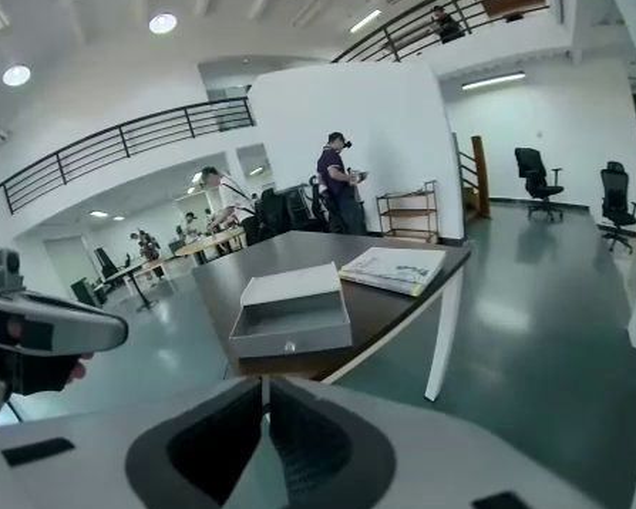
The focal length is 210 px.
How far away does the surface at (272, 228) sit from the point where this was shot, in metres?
3.631
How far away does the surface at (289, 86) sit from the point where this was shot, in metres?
3.439
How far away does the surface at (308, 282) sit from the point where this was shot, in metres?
0.551
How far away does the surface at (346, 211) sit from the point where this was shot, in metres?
2.524
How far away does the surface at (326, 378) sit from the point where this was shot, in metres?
0.363
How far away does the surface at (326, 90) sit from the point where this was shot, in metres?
3.031
